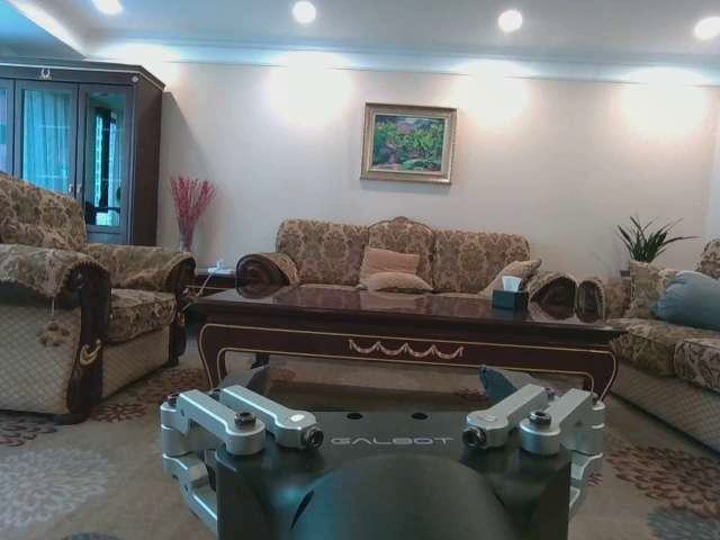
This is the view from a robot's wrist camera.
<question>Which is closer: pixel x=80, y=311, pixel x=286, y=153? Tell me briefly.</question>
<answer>Between pixel x=80, y=311 and pixel x=286, y=153, the one closer to the camera is pixel x=80, y=311.</answer>
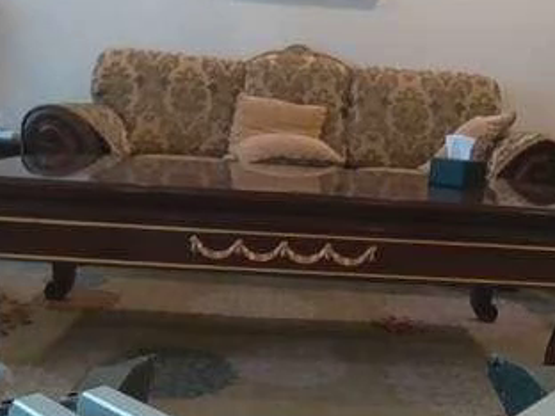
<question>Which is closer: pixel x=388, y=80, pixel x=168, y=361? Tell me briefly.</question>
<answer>Between pixel x=388, y=80 and pixel x=168, y=361, the one closer to the camera is pixel x=168, y=361.</answer>
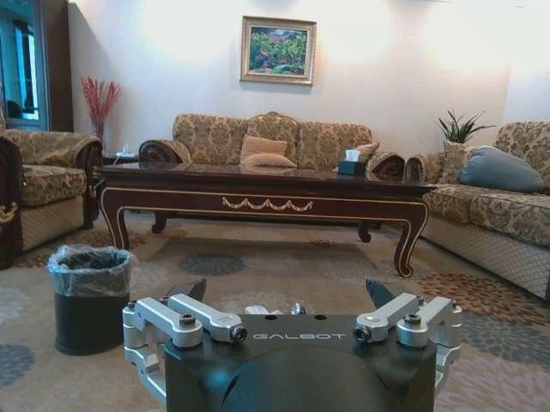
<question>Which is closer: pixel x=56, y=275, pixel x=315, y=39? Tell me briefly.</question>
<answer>Between pixel x=56, y=275 and pixel x=315, y=39, the one closer to the camera is pixel x=56, y=275.</answer>
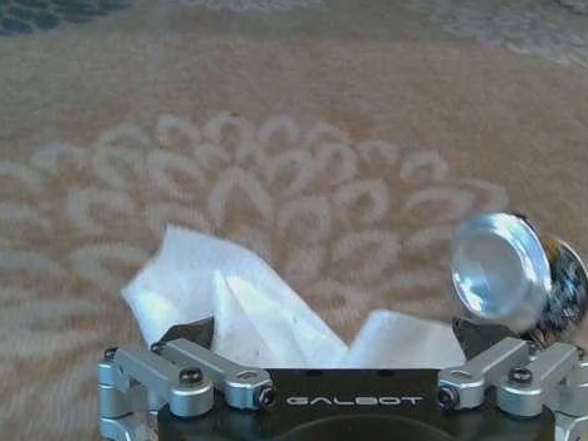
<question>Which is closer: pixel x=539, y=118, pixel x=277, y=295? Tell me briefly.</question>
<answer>Between pixel x=539, y=118 and pixel x=277, y=295, the one closer to the camera is pixel x=277, y=295.</answer>
